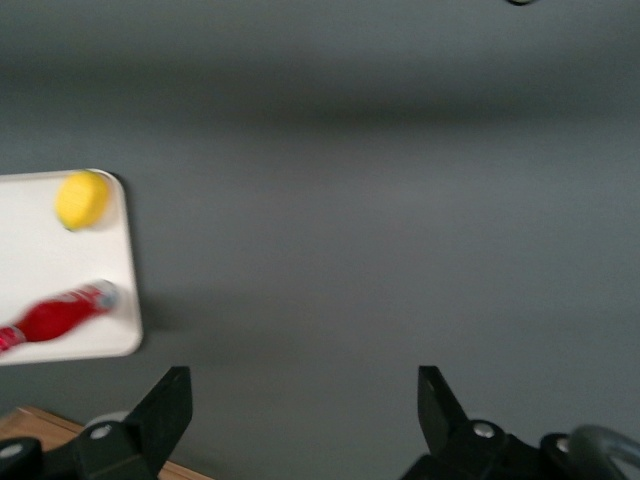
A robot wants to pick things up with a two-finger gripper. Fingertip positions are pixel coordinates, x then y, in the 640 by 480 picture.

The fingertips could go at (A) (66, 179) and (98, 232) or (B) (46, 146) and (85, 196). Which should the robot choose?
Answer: A

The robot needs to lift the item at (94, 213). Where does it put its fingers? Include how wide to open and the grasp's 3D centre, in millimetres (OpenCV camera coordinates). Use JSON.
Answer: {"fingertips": [[79, 232], [97, 170]], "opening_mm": 90, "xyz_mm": [-323, -53, 523]}

